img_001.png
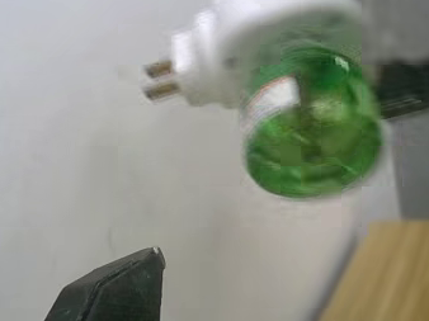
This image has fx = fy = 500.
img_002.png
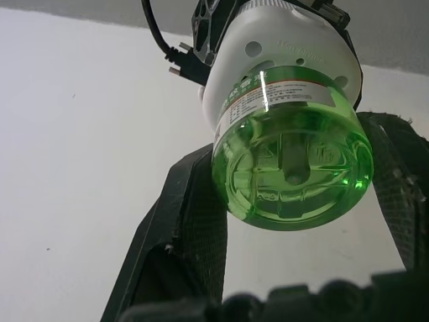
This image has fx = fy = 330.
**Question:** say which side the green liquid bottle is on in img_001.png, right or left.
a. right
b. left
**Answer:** a. right

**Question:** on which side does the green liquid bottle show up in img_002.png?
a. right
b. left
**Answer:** a. right

